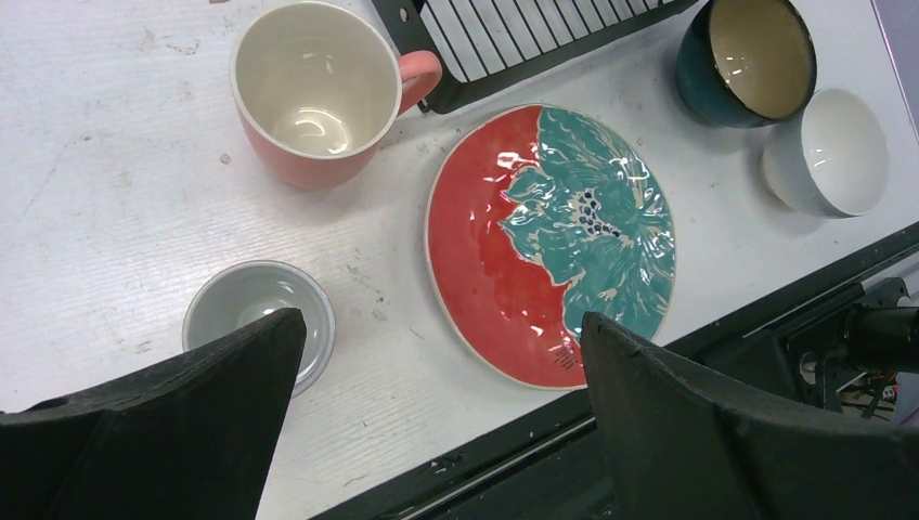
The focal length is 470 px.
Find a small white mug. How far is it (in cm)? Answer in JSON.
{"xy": [241, 298], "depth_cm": 23.4}
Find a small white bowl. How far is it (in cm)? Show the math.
Pixel: (828, 152)
Edges: (781, 202), (879, 121)
Size in pixels = √((879 − 781)² + (202 − 121)²) = 127 px
Actual size ≈ 11.8 cm
Depth = focal length × actual size / size in pixels = 470 × 11.8 / 127 = 43.7 cm
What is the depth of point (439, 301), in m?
0.32
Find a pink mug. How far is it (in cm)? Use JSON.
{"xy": [315, 91], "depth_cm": 29.8}
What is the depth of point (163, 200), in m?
0.29
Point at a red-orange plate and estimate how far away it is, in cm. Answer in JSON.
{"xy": [547, 244], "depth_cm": 36.7}
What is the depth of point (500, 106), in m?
0.38
